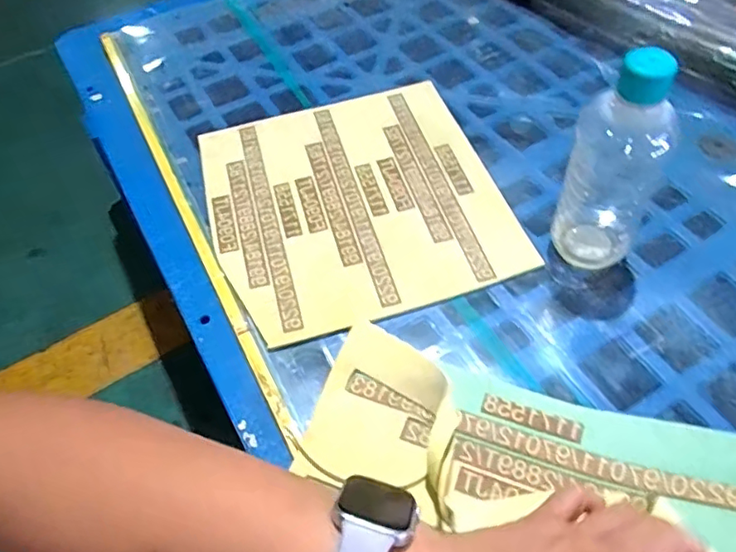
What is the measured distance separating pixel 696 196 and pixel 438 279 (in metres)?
0.246

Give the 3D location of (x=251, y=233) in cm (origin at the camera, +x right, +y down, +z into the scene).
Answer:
(-10.2, -3.7, 50.9)

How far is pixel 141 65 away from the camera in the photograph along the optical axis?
0.704m

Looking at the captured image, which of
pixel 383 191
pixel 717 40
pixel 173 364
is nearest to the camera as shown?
pixel 383 191

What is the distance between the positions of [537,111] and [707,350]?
0.934 ft

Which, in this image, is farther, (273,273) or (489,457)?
(273,273)

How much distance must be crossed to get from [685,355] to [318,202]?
0.319 metres

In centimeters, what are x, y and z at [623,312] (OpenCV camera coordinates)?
(19.6, 2.8, 44.8)

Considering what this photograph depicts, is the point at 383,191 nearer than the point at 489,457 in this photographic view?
No

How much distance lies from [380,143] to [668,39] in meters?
0.312

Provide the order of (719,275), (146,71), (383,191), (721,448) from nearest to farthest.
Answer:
(721,448), (719,275), (383,191), (146,71)

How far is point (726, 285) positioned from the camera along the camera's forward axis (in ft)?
1.483

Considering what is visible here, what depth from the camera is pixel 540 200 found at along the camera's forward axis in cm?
52.3

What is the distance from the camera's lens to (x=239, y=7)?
735 millimetres

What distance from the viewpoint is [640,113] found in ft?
1.184

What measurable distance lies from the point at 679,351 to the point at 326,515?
29.9 cm

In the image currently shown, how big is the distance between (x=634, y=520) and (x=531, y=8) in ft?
1.981

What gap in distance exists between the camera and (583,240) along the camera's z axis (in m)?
0.470

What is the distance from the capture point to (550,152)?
0.550m

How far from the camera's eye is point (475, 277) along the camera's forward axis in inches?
18.48

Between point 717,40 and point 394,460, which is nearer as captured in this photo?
point 394,460

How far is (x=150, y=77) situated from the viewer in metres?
0.688

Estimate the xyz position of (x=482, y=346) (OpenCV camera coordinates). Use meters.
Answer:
(0.087, 0.053, 0.443)
